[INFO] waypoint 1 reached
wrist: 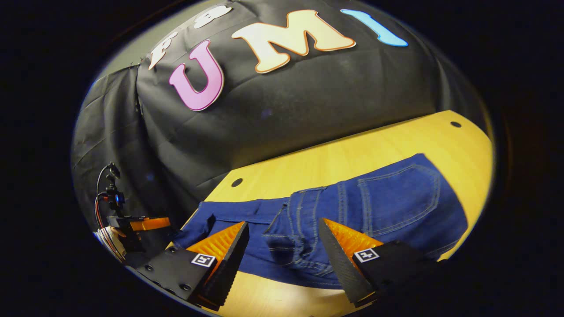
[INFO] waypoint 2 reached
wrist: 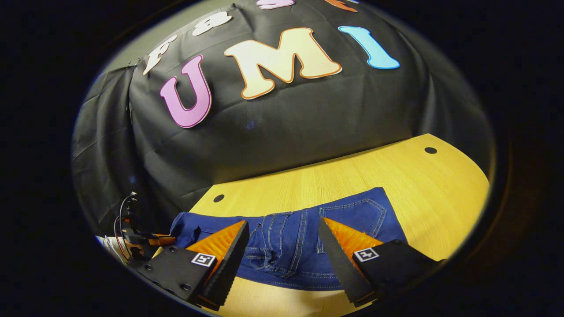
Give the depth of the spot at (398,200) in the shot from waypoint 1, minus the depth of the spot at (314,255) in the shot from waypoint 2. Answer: -3.8 cm
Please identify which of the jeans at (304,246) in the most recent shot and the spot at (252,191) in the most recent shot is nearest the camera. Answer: the jeans at (304,246) in the most recent shot
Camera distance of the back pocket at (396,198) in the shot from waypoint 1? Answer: ~14.4 cm
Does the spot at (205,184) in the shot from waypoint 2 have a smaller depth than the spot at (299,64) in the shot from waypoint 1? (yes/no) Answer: no
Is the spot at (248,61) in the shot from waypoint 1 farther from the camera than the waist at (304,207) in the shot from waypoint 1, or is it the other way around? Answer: the spot at (248,61) in the shot from waypoint 1
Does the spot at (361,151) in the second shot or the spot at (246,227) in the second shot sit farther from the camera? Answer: the spot at (361,151) in the second shot
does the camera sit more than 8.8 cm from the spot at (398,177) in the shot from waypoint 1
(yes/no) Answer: yes
